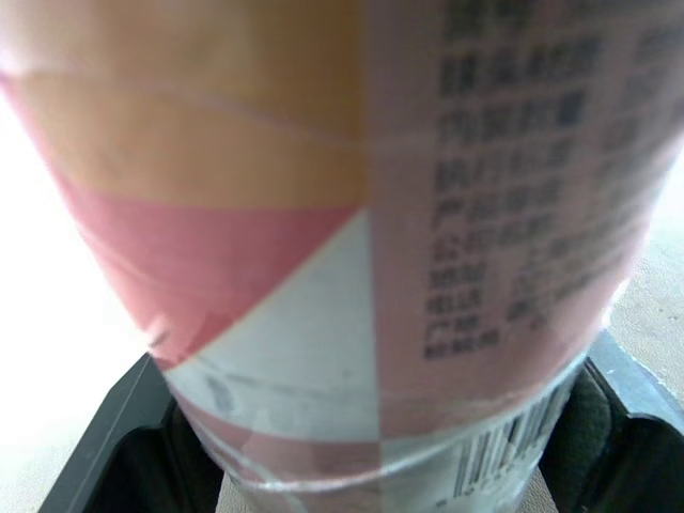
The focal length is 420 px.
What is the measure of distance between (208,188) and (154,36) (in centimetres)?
1.5

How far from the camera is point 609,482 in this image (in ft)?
0.202

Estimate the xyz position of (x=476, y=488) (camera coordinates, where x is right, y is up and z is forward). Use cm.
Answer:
(1.9, -3.4, 6.1)

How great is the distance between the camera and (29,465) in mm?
91

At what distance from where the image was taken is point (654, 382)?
6.0 centimetres

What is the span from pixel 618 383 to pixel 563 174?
0.033m

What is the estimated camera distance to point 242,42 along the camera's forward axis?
0.039m

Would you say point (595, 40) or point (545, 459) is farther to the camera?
point (545, 459)

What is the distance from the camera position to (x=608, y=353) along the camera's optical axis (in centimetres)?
6.5

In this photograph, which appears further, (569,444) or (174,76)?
(569,444)

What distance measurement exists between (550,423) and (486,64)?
55 mm

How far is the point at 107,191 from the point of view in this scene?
0.051 meters

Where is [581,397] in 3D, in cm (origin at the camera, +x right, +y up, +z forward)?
(3.6, -2.1, 6.3)

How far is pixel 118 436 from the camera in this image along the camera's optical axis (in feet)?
0.196

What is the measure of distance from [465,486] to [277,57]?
6.1cm

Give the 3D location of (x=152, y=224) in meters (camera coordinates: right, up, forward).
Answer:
(-0.023, 0.004, 0.050)

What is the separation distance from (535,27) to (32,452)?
0.402 ft

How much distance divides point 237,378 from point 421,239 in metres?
0.031

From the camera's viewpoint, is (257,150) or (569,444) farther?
(569,444)

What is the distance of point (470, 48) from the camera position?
41mm

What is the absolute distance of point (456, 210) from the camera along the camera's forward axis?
0.047m
